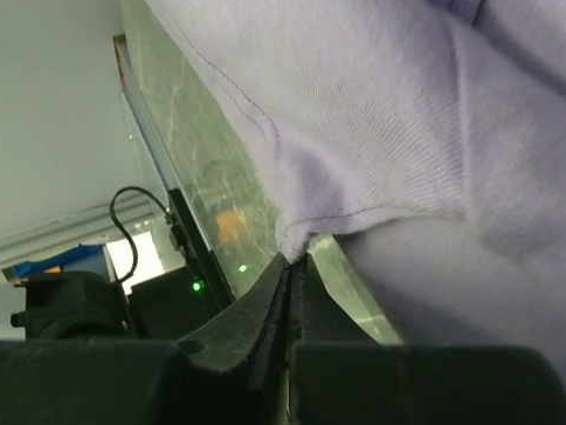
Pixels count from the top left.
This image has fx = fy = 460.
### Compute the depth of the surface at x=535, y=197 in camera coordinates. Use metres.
~0.060 m

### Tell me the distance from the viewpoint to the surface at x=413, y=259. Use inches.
~4.4 in

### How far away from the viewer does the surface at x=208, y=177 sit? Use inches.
~12.2 in

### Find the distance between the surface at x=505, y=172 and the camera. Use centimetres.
~6.2 cm

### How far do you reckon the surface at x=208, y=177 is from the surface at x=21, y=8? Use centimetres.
~28.2 cm

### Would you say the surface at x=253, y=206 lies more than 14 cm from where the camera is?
yes

